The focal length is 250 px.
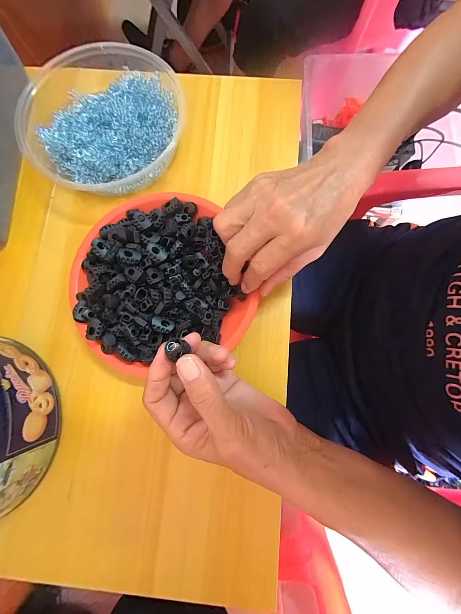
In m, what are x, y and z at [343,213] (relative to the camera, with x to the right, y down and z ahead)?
(0.095, -0.078, 0.213)

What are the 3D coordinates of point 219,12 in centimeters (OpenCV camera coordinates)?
(-3.4, -93.1, 80.4)

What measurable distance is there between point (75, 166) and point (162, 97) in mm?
130

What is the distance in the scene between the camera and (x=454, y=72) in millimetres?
233

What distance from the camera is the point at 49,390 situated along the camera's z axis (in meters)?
0.263

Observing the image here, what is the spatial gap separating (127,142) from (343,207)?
252 millimetres

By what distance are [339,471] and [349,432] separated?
0.168 meters

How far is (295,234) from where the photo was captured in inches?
7.69

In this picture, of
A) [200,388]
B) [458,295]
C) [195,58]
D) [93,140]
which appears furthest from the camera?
[195,58]

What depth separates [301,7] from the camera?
2.078 ft

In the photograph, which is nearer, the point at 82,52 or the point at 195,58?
the point at 82,52

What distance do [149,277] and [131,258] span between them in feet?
0.087

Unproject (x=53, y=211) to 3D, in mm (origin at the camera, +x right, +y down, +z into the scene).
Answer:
(-214, -116, 308)

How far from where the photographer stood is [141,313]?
245 millimetres

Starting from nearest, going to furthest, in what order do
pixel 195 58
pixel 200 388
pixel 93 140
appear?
pixel 200 388, pixel 93 140, pixel 195 58

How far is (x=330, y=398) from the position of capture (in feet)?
1.234

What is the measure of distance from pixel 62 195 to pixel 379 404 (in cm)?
47.9

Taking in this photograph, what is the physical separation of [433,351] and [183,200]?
29.8cm

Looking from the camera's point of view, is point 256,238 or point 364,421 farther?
point 364,421

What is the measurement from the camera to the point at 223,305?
0.267 m

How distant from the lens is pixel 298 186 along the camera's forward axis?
0.676 feet

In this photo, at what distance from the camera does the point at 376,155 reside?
0.717 ft
